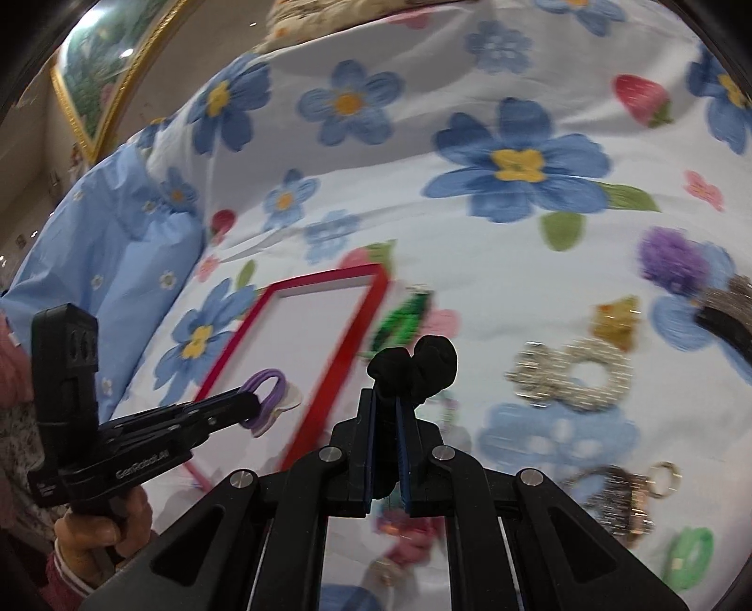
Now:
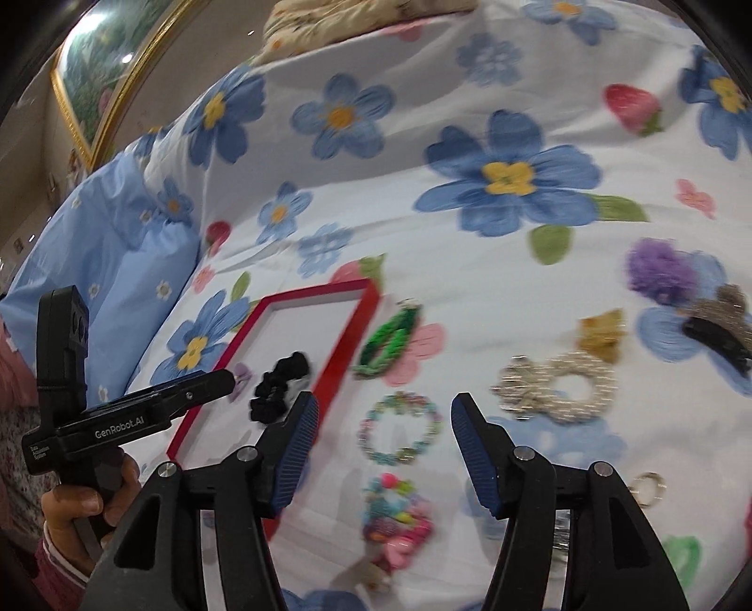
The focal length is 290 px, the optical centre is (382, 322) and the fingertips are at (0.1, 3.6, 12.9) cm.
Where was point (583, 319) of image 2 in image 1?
[598, 306]
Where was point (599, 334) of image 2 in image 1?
[613, 321]
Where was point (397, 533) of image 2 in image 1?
[410, 525]
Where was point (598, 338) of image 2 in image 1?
[613, 325]
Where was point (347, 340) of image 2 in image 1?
[356, 326]
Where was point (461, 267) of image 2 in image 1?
[473, 253]
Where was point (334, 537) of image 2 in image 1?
[347, 531]
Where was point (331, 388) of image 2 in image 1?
[340, 375]
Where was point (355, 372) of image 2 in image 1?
[365, 359]
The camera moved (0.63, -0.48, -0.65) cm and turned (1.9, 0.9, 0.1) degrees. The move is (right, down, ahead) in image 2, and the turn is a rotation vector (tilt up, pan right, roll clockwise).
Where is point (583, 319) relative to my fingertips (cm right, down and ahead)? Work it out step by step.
Same point in image 1: (598, 306)
Lens distortion: too large to triangulate
Depth ≈ 17.7 cm
Right of the camera ≈ 14.9 cm
Down from the camera ≈ -0.2 cm
Offset = (right, down, depth) - fingertips = (14.9, -0.2, 17.7) - (0.1, 3.6, 12.9) = (14.8, -3.8, 4.8) cm
Between the fingers? no
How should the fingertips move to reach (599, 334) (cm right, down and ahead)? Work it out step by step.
Same point in image 1: (613, 321)
Lens distortion: too large to triangulate
Depth ≈ 16.7 cm
Right of the camera ≈ 15.7 cm
Down from the camera ≈ 0.9 cm
Offset = (right, down, depth) - fingertips = (15.7, 0.9, 16.7) - (0.1, 3.6, 12.9) = (15.6, -2.7, 3.8) cm
Between the fingers? no
